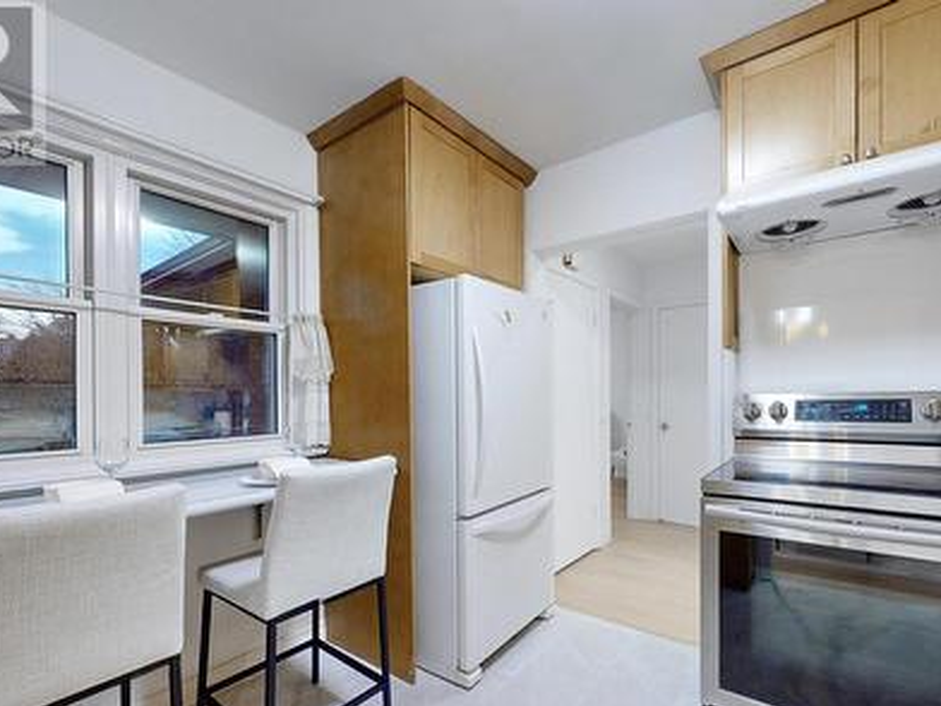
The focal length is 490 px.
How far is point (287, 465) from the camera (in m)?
1.926
